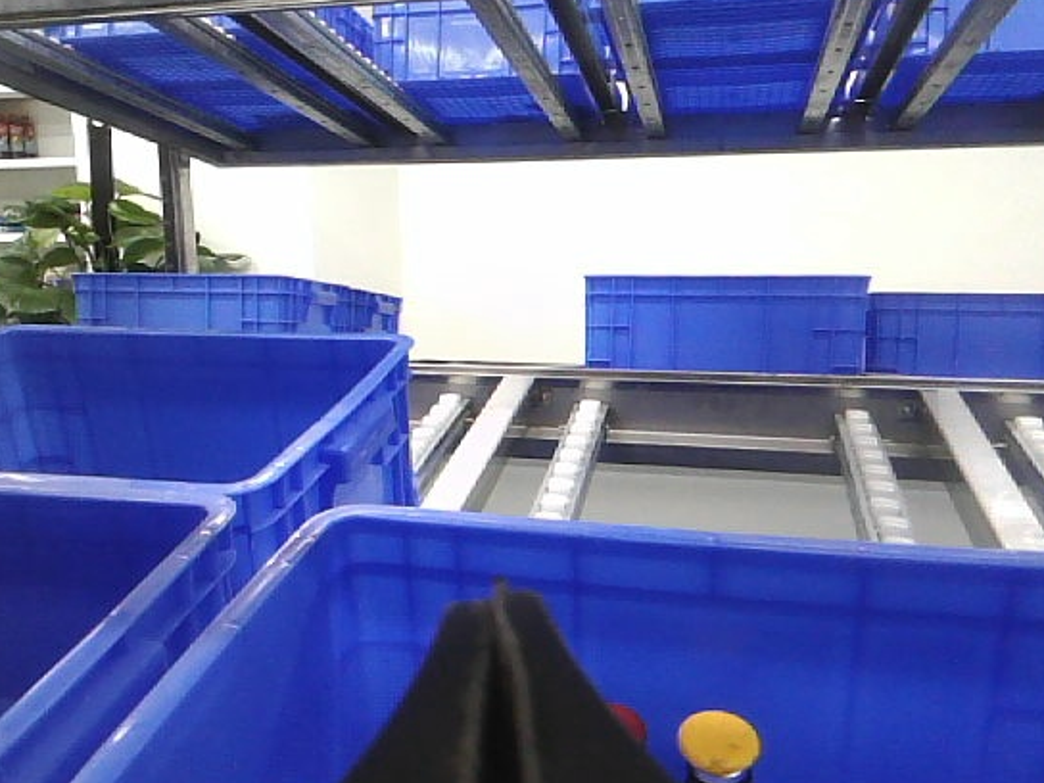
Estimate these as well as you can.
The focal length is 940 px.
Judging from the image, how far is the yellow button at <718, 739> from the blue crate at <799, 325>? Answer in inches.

42.9 inches

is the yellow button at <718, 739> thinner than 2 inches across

yep

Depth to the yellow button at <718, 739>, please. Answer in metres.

0.461 metres

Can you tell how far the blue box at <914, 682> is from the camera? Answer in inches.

18.7 inches

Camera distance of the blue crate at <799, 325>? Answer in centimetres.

144.2 centimetres

